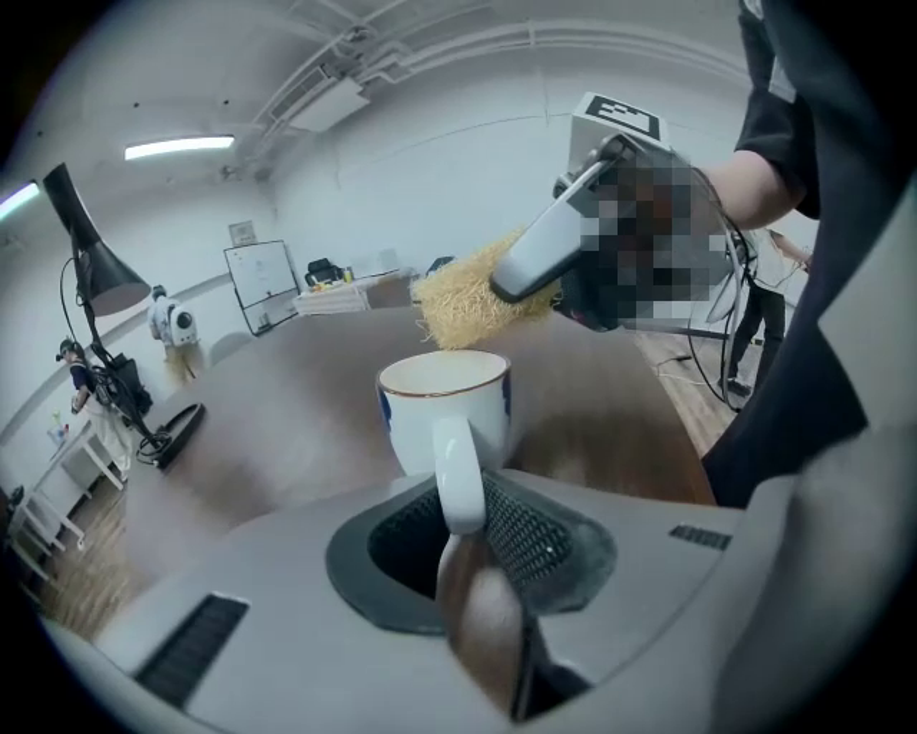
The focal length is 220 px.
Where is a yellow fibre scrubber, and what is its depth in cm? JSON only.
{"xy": [463, 311], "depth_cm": 11.6}
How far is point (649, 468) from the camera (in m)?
0.135
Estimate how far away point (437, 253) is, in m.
2.335
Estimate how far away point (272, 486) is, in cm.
15.9
